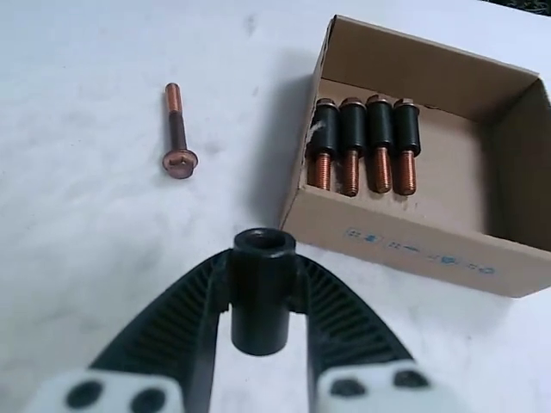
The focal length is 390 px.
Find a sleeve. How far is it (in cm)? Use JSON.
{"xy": [260, 301], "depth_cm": 12.3}
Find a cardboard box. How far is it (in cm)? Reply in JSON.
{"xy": [405, 249], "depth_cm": 20.7}
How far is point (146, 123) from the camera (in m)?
0.25
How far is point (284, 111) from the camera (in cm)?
28.1
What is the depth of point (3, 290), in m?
0.19
